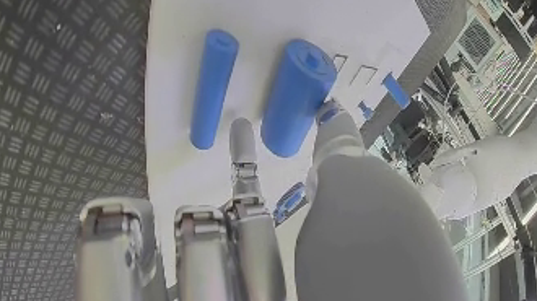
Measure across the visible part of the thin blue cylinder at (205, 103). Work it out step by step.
Physical size ≈ 5.0 cm
Edges: (195, 147), (224, 31)
Apparent size = √((224 − 195)² + (147 − 31)²) = 120 px
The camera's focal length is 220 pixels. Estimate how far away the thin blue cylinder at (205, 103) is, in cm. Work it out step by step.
Distance from the camera = focal length × physical size ÷ apparent size = 220 × 5.0 ÷ 120 = 9.2 cm
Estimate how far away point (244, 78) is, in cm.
11.9
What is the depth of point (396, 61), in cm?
26.4
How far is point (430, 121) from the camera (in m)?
1.495
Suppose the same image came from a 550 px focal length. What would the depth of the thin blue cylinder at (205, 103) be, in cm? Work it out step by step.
Distance from the camera = focal length × physical size ÷ apparent size = 550 × 5.0 ÷ 120 = 22.9 cm
